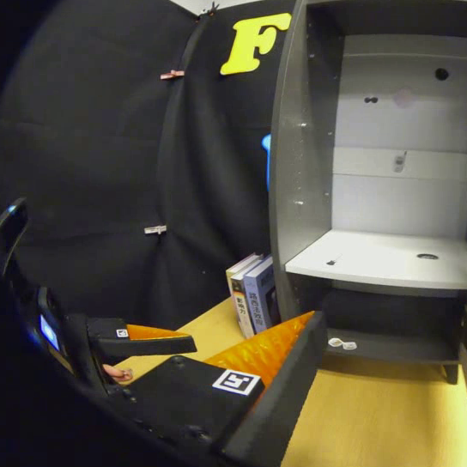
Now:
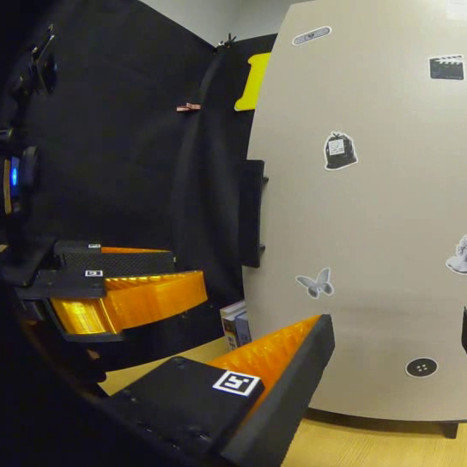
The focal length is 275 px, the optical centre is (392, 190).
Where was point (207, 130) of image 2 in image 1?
[192, 95]
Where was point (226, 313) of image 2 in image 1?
[232, 273]
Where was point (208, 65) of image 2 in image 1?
[191, 33]
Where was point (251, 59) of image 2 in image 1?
[237, 25]
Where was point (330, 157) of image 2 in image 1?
moved
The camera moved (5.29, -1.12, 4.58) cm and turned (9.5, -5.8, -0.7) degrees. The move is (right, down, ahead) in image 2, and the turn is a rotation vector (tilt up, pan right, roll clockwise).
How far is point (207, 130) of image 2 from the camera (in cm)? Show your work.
In image 1: (192, 95)
Lens distortion: too large to triangulate
Estimated depth ≈ 90.8 cm
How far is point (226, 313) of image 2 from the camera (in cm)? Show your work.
In image 1: (232, 273)
Lens distortion: too large to triangulate
Estimated depth ≈ 46.9 cm
